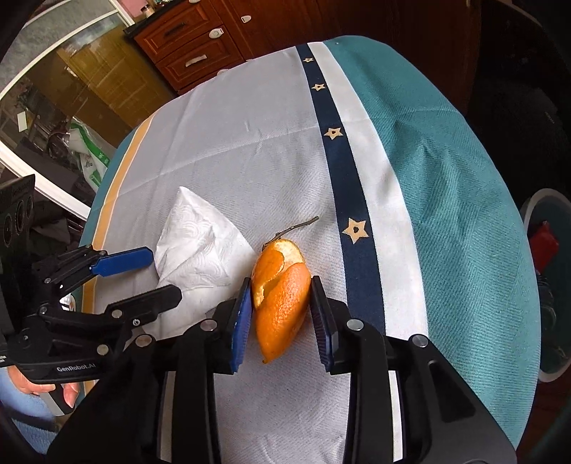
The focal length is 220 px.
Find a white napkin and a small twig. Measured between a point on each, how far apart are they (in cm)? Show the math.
White napkin: at (203, 255), depth ≈ 13.6 cm
Small twig: at (290, 229), depth ≈ 14.9 cm
Gap in the image plane ≈ 5.9 cm
Depth gap = 14.9 − 13.6 = 1.3 cm
Distance = √(gap in the image plane² + depth gap²) = √(5.9² + 1.3²) = 6.0 cm
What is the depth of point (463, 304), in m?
0.091
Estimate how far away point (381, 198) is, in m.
0.134
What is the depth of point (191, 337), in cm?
6.9
